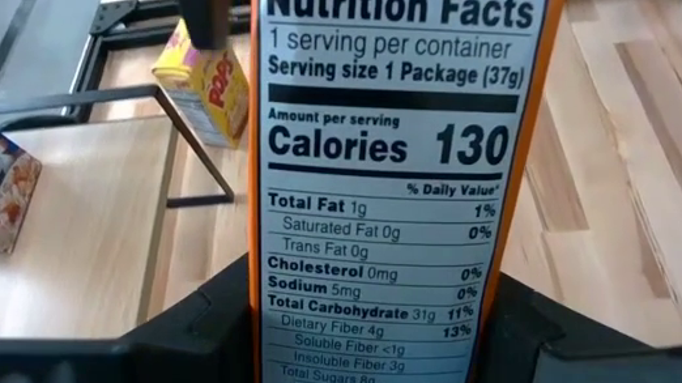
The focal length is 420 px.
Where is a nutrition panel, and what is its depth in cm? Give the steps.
Pixel: (382, 207)
Edges: (259, 190), (505, 198)
Size in the image = sqrt((505 - 259)^2 + (198 - 190)^2) = 246 px
Actual size ≈ 3.7 cm
Depth = focal length * actual size / size in the image = 420 * 3.7 / 246 = 6.3 cm
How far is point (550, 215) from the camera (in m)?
0.39
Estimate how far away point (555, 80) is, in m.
0.46
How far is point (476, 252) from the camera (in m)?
0.07
